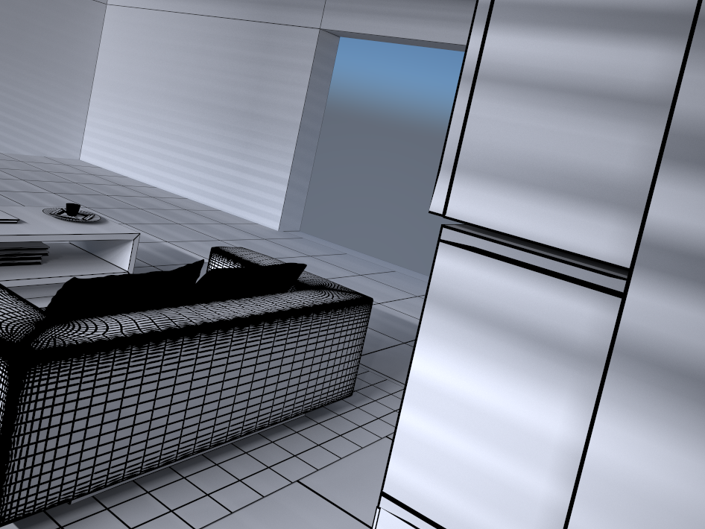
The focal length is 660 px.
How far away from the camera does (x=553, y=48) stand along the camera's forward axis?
31.0 inches

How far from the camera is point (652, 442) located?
580mm

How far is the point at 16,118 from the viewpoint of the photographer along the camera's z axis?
8.39 metres

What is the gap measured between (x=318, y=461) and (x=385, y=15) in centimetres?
485

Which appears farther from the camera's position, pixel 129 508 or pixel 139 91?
pixel 139 91

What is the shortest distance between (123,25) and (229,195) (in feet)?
10.3

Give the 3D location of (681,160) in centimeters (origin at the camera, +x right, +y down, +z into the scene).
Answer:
(28, -9, 55)

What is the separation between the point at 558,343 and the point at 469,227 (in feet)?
0.67

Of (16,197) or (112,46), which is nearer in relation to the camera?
(16,197)

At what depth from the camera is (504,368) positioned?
2.79 ft

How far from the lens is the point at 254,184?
736 cm

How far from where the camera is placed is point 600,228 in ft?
2.53

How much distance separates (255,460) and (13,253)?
6.57ft

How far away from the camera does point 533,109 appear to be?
2.65ft

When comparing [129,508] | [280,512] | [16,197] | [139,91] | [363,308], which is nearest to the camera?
[129,508]

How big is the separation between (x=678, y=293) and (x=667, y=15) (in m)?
0.35

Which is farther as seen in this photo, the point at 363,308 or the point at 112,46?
the point at 112,46

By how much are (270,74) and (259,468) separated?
18.0 ft

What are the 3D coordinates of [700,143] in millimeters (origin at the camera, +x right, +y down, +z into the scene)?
(292, -101, 540)

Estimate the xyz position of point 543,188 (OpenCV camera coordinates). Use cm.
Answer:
(24, -9, 81)

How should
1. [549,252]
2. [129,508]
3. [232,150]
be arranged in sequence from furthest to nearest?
1. [232,150]
2. [129,508]
3. [549,252]

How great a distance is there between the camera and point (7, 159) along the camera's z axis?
7.98 m

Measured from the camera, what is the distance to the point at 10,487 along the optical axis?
1810 millimetres
